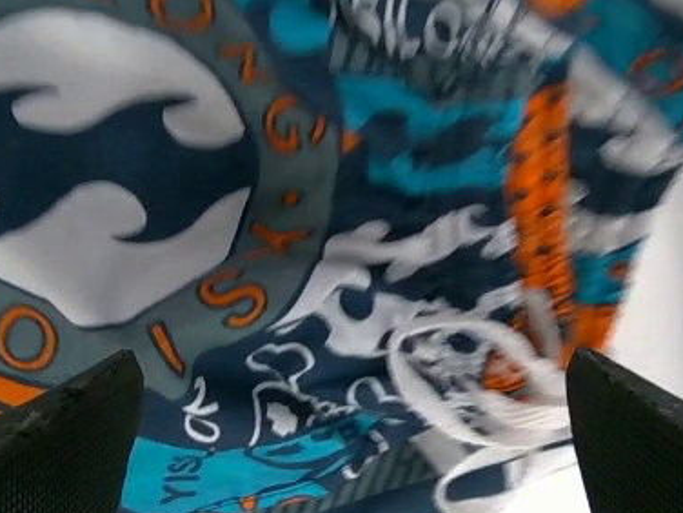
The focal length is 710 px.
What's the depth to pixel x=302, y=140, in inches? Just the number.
8.6
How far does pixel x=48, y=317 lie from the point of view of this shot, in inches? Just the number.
7.8
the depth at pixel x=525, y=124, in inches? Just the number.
8.7
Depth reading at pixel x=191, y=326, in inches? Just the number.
8.2
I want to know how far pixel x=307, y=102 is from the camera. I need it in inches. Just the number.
8.4
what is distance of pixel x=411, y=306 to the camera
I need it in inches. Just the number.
8.3
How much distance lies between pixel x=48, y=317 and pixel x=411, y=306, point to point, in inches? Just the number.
4.1
